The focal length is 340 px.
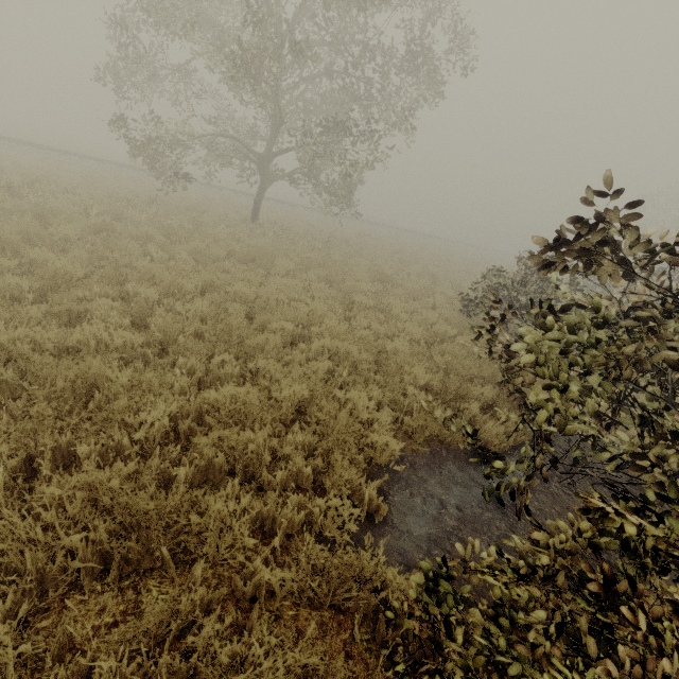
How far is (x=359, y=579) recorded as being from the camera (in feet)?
9.11

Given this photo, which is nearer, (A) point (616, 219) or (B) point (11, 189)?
(A) point (616, 219)

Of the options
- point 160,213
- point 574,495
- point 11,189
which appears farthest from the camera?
point 160,213

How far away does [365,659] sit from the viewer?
8.32 ft

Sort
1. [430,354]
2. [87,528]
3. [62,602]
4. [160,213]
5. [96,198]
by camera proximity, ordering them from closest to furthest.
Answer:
[62,602], [87,528], [430,354], [96,198], [160,213]

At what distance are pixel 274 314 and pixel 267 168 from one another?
41.8ft

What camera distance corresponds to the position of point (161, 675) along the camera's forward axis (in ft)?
6.68

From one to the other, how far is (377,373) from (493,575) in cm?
474

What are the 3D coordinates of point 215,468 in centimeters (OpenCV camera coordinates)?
(-129, 134, 354)

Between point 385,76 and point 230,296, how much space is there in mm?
11895

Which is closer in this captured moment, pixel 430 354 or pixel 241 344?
pixel 241 344

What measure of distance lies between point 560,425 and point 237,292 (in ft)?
21.5

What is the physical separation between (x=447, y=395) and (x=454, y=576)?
4597 mm

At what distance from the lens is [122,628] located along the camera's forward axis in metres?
2.07

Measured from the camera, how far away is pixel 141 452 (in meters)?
3.54

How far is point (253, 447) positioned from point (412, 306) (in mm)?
8413

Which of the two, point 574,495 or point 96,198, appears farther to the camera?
point 96,198

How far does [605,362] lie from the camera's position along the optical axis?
10.1 ft

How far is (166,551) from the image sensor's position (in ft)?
8.34

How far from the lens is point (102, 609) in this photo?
2.42 meters

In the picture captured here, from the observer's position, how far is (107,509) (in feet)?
9.52

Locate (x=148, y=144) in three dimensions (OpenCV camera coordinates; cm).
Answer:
(-802, -815, 1421)

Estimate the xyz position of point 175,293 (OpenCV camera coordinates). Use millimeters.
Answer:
(-3306, -931, 6848)
